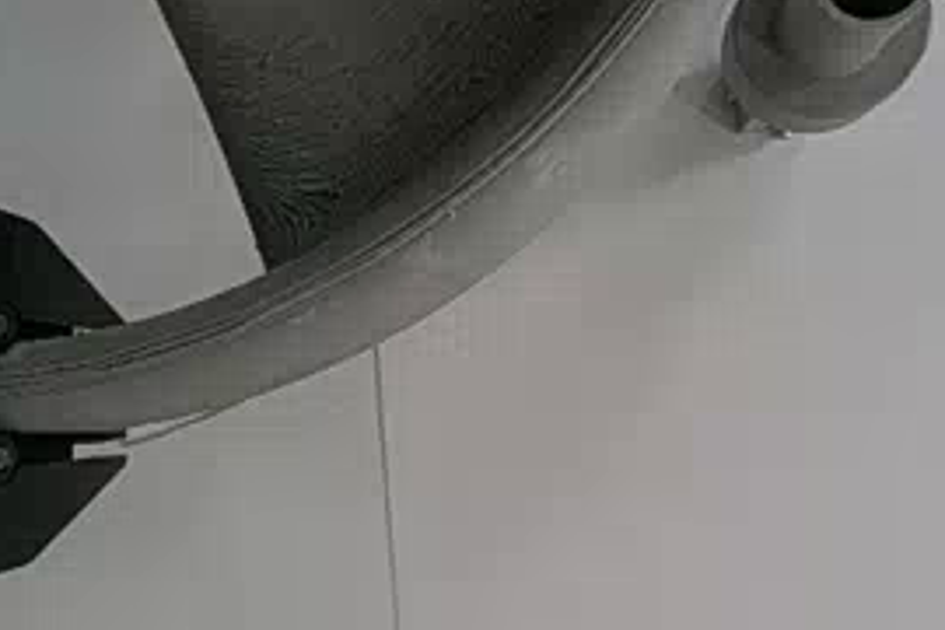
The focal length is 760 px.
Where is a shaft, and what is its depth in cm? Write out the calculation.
Pixel: (831, 47)
Opposite edges: (722, 50), (922, 50)
Size in pixels = 922 - 722 = 200 px
Real size ≈ 6.8 cm
Depth = focal length · real size / size in pixels = 760 · 6.8 / 200 = 25.8 cm
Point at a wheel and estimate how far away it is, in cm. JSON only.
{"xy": [299, 323], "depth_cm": 10.8}
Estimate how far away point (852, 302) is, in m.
0.352
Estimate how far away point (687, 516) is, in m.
0.369
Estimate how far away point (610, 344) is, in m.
0.371
